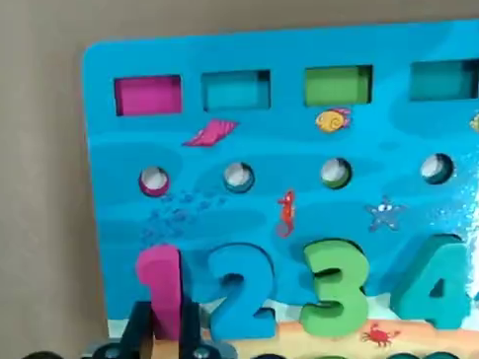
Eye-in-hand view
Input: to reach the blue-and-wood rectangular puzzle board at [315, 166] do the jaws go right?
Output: Yes
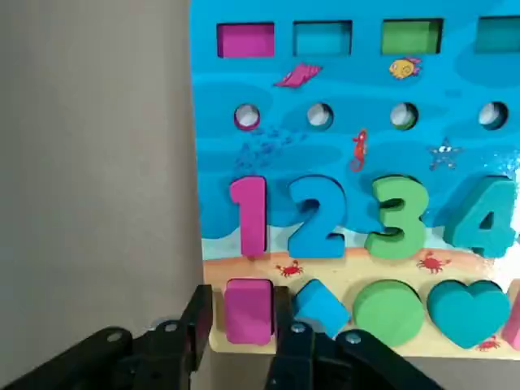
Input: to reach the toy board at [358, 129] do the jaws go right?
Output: Yes
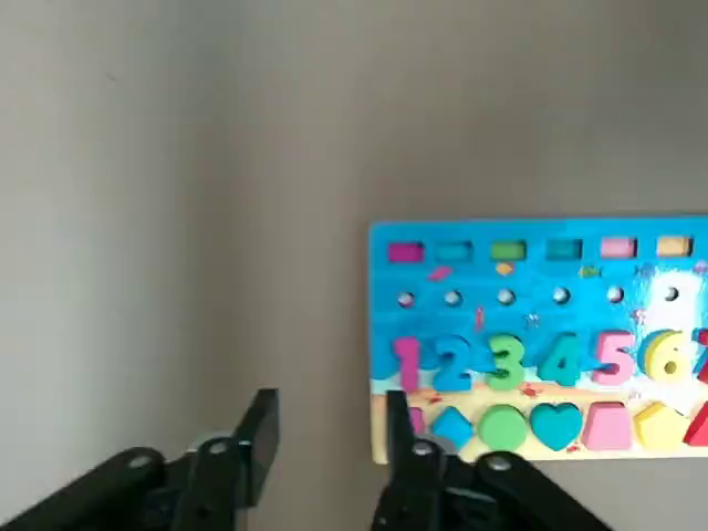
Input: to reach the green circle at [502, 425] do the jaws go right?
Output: Yes
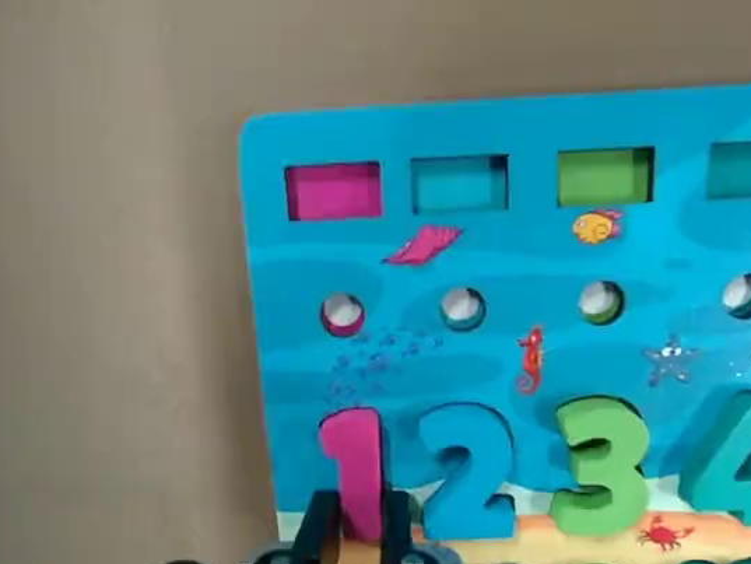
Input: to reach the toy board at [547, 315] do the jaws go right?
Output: Yes
